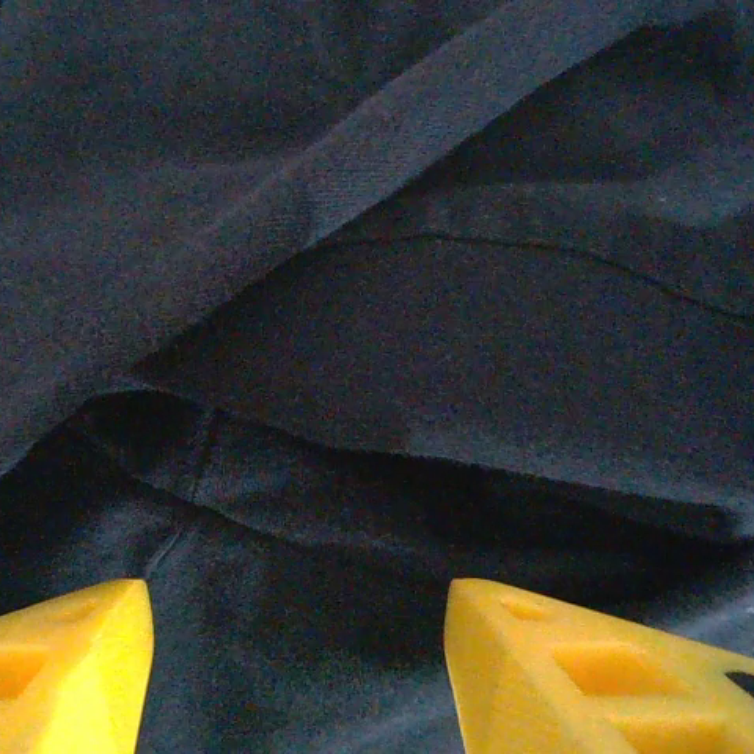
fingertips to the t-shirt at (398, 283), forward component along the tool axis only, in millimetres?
26 millimetres
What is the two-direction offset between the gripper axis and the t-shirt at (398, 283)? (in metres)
0.016 metres to the right, then 0.043 metres up
